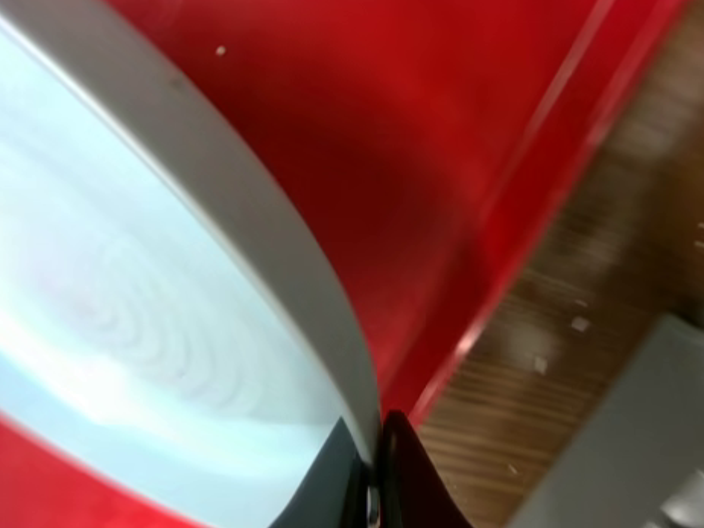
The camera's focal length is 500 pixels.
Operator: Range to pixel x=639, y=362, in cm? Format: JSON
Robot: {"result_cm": 21.2}
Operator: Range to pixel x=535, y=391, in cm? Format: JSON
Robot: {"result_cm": 22.0}
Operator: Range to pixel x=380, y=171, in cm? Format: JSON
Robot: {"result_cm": 16.7}
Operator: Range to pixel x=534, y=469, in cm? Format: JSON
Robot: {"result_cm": 24.2}
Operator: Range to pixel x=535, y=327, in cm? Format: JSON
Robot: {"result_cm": 20.5}
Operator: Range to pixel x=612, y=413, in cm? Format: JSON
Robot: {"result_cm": 21.9}
